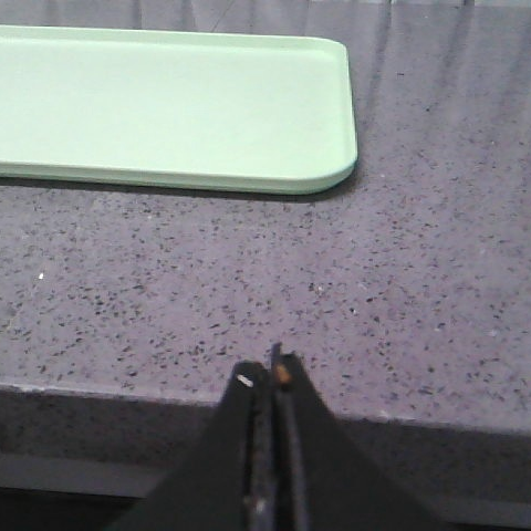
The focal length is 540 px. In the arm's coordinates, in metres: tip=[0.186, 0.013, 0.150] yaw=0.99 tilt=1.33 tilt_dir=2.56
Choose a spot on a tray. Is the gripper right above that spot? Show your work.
Tray: pixel (248, 113)
Spot straight below the gripper: (276, 524)
Offset right in the picture ≈ -0.012 m
Offset up in the picture ≈ 0.277 m
Picture right, in the arm's axes = (cos(yaw), sin(yaw)) = (cos(0.99), sin(0.99)) = (0.549, 0.836)
Picture up, in the arm's axes = (-sin(yaw), cos(yaw)) = (-0.836, 0.549)
Move = offset right × picture right + offset up × picture up = -0.012 × (0.549, 0.836) + 0.277 × (-0.836, 0.549) = (-0.238, 0.142) m
Goal = tip + move = (0.186, 0.013) + (-0.238, 0.142) = (-0.052, 0.155) m
Length of the move = √((-0.238)² + 0.142²) = 0.277 m
Lined up (within 0.02 m)? 0.277 ≥ 0.02, so no
